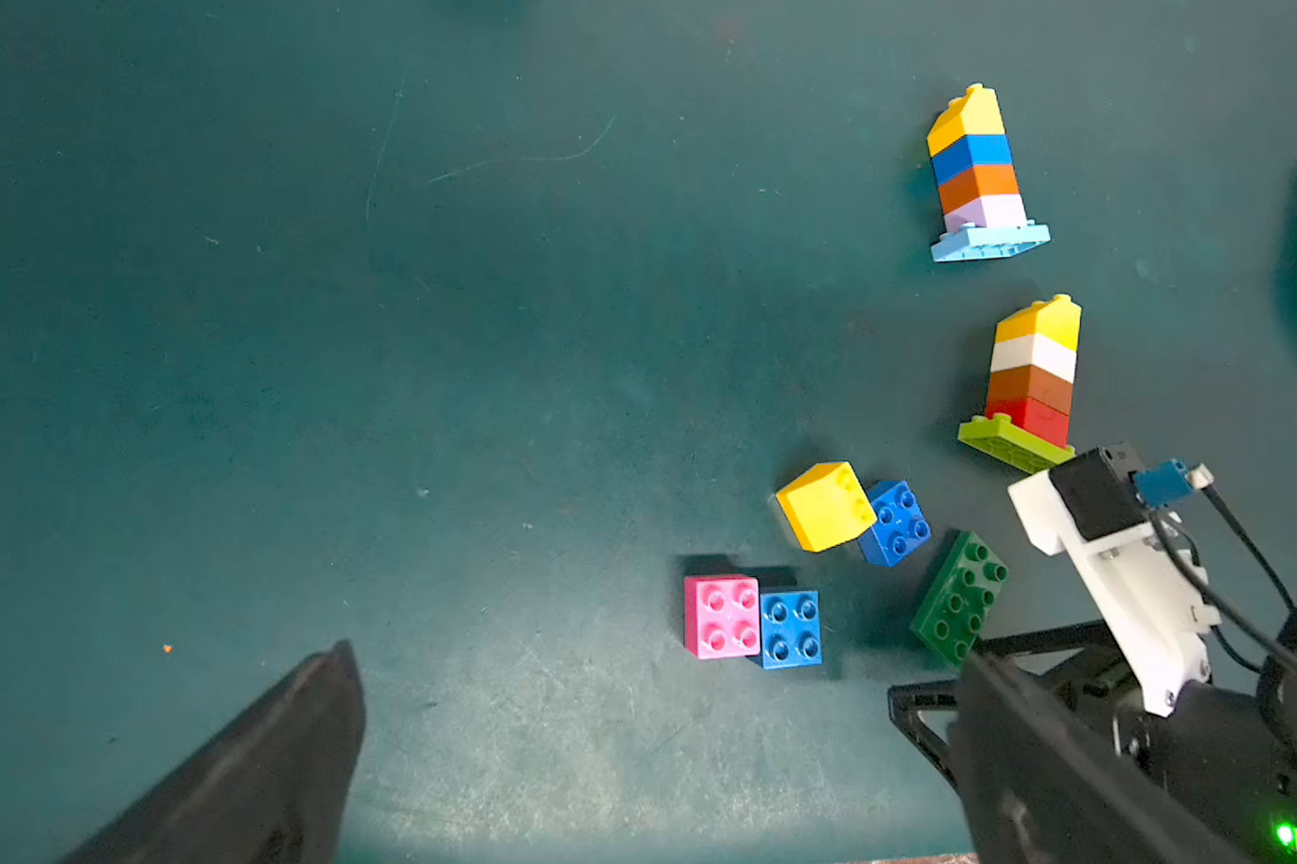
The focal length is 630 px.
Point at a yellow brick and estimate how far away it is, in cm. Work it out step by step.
Pixel: (828, 508)
Opposite edges: (790, 525), (862, 488)
Size in pixels = sqrt((862 - 790)^2 + (525 - 488)^2) = 81 px
Actual size ≈ 4.0 cm
Depth = focal length * actual size / size in pixels = 630 * 4.0 / 81 = 31.1 cm
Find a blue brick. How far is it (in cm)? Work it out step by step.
Pixel: (896, 535)
Opposite edges: (870, 490), (904, 557)
Size in pixels = sqrt((904 - 870)^2 + (557 - 490)^2) = 75 px
Actual size ≈ 3.8 cm
Depth = focal length * actual size / size in pixels = 630 * 3.8 / 75 = 31.9 cm
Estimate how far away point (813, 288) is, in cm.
36.1
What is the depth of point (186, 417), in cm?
26.2
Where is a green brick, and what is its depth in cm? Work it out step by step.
Pixel: (971, 578)
Opposite edges: (933, 651), (987, 548)
Size in pixels = sqrt((987 - 933)^2 + (651 - 548)^2) = 116 px
Actual size ≈ 6.0 cm
Depth = focal length * actual size / size in pixels = 630 * 6.0 / 116 = 32.6 cm
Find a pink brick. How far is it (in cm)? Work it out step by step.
Pixel: (721, 597)
Opposite edges: (684, 617), (758, 617)
Size in pixels = 758 - 684 = 74 px
Actual size ≈ 3.6 cm
Depth = focal length * actual size / size in pixels = 630 * 3.6 / 74 = 30.6 cm
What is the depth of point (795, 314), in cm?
35.4
